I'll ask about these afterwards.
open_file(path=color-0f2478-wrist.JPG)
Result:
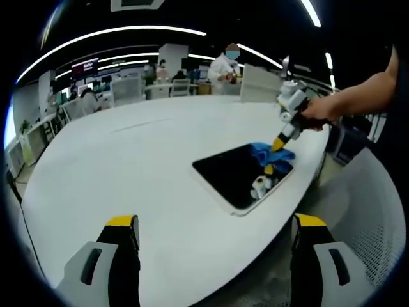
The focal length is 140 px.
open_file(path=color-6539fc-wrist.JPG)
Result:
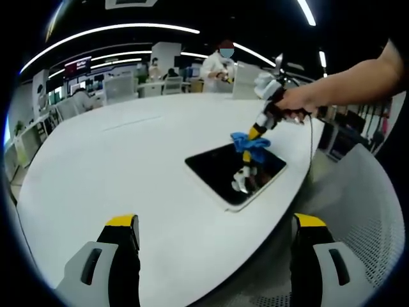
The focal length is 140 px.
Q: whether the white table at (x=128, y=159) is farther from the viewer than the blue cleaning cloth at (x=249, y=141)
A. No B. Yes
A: A
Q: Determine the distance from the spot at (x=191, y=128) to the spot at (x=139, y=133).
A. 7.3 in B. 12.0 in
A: A
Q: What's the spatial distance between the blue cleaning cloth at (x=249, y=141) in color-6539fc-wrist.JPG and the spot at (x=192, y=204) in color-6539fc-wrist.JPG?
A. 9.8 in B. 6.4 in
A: A
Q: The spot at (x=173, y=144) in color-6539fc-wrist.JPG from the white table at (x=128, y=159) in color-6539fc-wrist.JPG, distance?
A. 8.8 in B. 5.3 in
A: B
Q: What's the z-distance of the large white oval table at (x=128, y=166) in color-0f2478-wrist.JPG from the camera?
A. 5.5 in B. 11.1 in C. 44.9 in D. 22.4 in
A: B
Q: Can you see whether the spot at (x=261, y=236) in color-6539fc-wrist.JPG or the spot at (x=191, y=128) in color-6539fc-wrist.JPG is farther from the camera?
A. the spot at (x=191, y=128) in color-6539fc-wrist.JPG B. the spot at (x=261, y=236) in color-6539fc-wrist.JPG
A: A
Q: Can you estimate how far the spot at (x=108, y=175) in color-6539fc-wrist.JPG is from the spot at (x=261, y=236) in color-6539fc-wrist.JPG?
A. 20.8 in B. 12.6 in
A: B
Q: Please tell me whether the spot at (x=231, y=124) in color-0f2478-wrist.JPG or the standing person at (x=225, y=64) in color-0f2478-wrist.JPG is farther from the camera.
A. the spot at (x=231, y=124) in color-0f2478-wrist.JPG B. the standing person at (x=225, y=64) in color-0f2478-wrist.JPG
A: B
